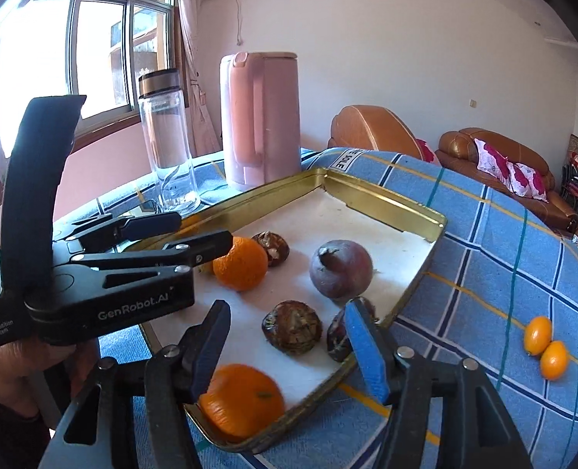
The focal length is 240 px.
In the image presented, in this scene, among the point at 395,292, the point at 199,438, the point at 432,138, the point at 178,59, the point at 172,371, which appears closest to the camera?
the point at 172,371

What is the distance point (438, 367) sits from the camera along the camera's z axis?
62 millimetres

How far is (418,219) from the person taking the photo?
0.829ft

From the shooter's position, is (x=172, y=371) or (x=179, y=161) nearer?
(x=172, y=371)

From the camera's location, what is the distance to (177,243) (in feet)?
0.405

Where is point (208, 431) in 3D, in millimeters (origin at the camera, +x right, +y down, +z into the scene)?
(-39, 97, 81)

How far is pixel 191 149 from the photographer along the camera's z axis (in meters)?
2.080

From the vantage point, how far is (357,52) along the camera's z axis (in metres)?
1.722

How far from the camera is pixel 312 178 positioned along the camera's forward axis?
334 mm

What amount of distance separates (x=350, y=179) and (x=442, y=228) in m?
0.144

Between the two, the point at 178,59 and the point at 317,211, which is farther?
the point at 178,59

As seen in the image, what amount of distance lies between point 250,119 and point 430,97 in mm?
2554

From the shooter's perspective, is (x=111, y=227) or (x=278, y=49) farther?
(x=278, y=49)

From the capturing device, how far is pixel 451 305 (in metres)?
0.185

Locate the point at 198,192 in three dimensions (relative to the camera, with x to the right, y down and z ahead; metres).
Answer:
(-0.144, -0.067, 0.355)

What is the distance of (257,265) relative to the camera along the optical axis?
19.3 cm

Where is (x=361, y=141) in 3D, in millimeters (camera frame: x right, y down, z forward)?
(408, -529, 1221)

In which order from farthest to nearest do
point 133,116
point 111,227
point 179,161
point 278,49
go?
point 278,49, point 133,116, point 179,161, point 111,227

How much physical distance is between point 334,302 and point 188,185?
267 millimetres

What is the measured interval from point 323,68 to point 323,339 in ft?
7.973

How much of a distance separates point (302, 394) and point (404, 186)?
0.307 meters

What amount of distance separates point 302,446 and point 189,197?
34.0cm

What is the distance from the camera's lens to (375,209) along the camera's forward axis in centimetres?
29.7
